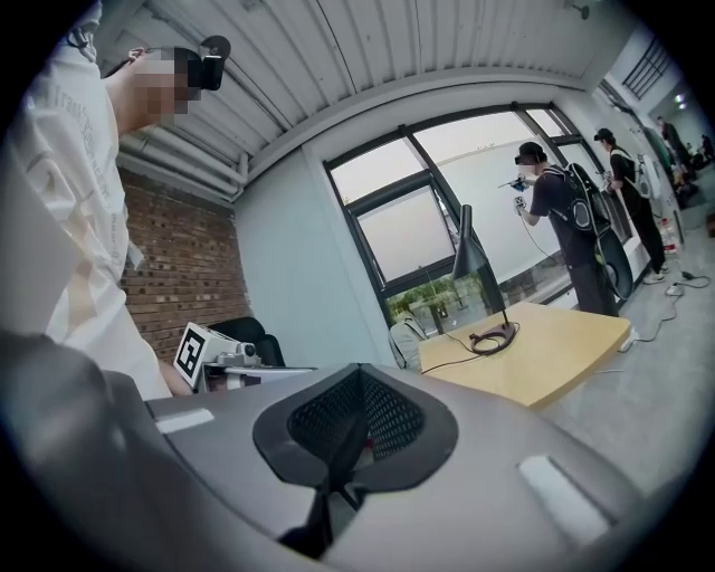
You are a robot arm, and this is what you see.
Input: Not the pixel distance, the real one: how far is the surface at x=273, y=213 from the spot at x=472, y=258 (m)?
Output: 1.61 meters
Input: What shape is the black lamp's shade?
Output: Cone-shaped
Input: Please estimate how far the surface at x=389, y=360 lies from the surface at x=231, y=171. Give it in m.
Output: 2.06 meters
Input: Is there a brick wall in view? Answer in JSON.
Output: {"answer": "yes"}
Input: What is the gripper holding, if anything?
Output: Nothing visible
